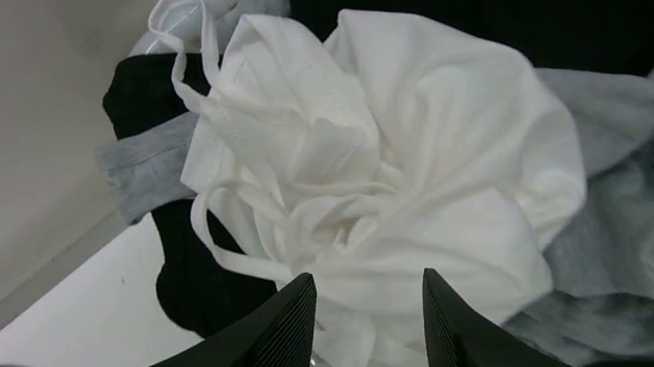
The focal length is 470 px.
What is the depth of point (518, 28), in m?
0.182
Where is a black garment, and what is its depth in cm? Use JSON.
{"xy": [599, 1], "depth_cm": 17.4}
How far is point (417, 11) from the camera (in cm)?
20.5
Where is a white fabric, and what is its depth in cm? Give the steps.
Position in the image: (385, 151)
Edges: (238, 272), (458, 32)
Apparent span = sqrt((458 - 238)^2 + (272 - 32)^2) = 326 px
Actual span: about 13.4 cm
Depth = focal length * actual span / apparent span = 470 * 13.4 / 326 = 19.3 cm
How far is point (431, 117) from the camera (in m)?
0.166
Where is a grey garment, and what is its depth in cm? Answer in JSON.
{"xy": [141, 166], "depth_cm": 24.4}
